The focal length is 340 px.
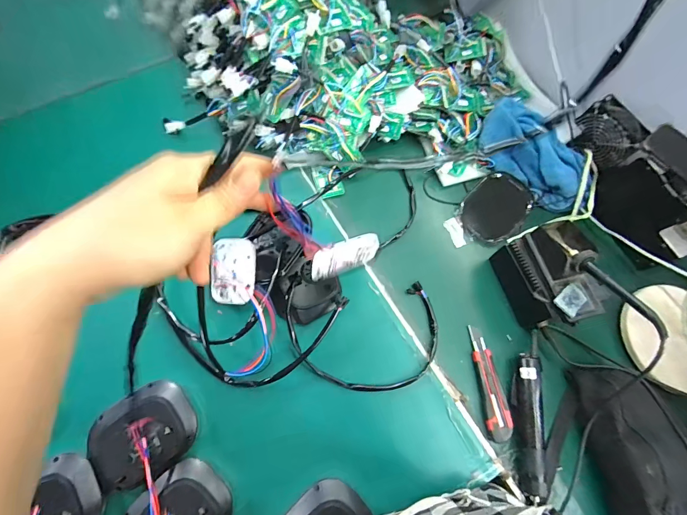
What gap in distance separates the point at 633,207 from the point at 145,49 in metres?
1.09

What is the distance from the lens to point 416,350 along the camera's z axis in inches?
22.56

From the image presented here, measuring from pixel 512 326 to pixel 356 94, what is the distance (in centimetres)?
51.8

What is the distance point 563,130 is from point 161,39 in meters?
0.93

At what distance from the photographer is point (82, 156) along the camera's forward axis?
0.82m

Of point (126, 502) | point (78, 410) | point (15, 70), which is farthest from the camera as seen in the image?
point (15, 70)

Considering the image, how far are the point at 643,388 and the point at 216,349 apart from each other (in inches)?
26.17

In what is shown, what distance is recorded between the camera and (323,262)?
515 millimetres

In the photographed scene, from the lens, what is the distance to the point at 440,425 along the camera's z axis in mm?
544

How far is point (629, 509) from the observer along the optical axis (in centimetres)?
48.4

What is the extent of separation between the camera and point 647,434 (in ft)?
1.61

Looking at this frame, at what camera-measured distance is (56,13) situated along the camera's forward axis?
0.68m

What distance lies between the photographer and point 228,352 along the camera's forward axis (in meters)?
0.54

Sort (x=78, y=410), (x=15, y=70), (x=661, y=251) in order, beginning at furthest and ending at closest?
(x=15, y=70) → (x=661, y=251) → (x=78, y=410)

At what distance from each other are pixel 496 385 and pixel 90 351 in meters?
0.65

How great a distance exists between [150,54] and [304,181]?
530 millimetres

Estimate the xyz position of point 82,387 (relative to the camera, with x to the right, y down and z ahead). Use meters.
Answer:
(-0.403, 0.200, 0.528)

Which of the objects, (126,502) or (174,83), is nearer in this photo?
(126,502)

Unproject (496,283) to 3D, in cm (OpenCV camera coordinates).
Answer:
(28.7, 5.0, 64.2)

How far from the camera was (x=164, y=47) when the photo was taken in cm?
82.3

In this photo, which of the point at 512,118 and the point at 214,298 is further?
the point at 512,118

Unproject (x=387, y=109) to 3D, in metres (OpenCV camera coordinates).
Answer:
(0.089, -0.298, 0.687)
